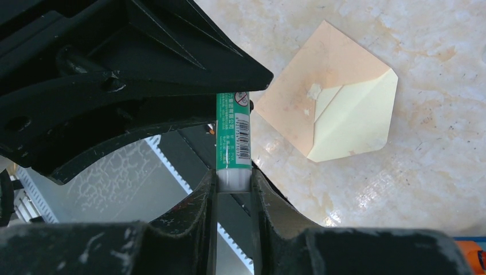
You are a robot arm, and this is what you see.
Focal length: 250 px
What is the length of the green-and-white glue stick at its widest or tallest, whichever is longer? 5.4 centimetres
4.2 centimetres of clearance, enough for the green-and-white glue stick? yes
